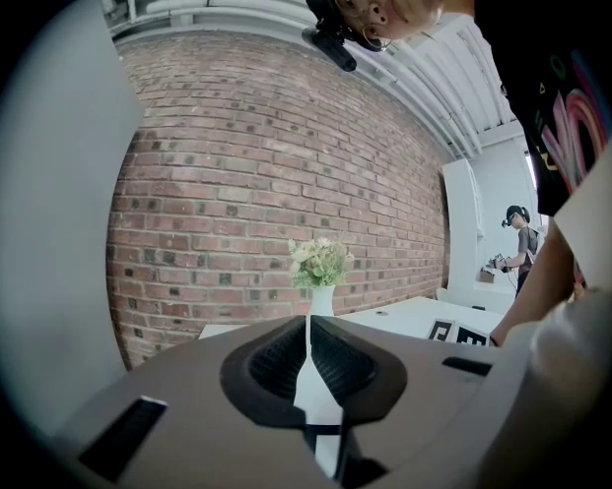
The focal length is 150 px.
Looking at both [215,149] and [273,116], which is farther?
[273,116]

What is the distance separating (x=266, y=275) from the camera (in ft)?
1.762

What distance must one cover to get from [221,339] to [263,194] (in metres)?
0.541

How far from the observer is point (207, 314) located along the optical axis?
1.485ft

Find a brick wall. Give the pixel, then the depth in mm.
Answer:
(258,171), 528 mm

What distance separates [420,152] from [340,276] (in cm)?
151.9

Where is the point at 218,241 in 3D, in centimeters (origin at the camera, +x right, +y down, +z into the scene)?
(-30.3, -1.0, 47.5)

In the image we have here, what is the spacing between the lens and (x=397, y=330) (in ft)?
1.570

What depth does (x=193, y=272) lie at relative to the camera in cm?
44.1

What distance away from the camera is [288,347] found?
0.256ft

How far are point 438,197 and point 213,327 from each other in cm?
191.1

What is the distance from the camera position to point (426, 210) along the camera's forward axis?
39.60 inches

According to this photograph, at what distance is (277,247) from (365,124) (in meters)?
0.946

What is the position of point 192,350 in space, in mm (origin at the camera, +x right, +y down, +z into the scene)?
(-51, 48, 49)

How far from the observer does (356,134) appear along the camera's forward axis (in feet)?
2.387

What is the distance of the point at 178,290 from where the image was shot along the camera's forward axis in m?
0.418

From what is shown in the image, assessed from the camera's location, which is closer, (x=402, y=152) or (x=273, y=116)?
(x=273, y=116)
